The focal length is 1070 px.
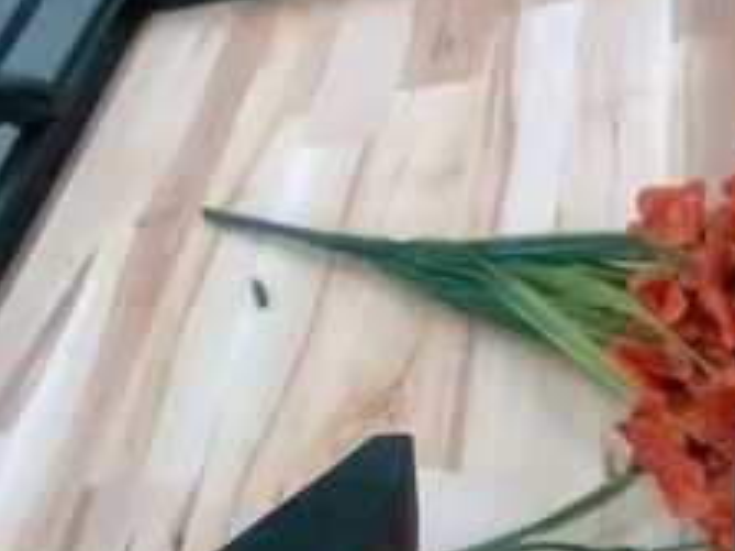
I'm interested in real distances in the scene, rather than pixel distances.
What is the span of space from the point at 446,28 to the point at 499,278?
19.5 centimetres

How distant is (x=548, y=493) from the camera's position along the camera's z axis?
0.345 metres

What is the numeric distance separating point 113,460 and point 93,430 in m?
0.020

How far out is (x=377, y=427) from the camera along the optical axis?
15.30 inches

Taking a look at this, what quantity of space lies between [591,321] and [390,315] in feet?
0.302

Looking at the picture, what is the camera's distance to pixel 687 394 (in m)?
0.305

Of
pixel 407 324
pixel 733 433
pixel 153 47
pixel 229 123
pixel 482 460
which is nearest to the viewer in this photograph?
pixel 733 433

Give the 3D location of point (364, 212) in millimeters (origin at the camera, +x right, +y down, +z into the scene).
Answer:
(0, -27, 470)

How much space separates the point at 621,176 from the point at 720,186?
4.2 cm

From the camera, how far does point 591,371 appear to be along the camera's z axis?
0.357 m

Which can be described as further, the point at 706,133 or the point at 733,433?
the point at 706,133

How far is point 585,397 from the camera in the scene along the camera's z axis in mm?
364

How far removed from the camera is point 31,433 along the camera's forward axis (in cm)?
45.1

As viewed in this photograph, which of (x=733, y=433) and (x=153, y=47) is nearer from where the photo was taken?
(x=733, y=433)

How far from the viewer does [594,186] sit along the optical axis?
1.416 feet

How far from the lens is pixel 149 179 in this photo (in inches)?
21.36

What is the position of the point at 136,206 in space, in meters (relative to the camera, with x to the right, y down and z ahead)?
(-0.110, -0.033, 0.532)

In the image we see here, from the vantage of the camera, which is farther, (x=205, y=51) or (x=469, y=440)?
(x=205, y=51)

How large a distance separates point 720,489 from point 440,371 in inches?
5.39

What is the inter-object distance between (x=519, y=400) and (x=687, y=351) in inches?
3.10

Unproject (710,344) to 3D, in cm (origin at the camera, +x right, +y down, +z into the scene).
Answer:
(10.1, 2.0, 30.4)

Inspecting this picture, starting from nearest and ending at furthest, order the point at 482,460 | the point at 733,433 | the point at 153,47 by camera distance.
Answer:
1. the point at 733,433
2. the point at 482,460
3. the point at 153,47

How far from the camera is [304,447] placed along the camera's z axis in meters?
0.395
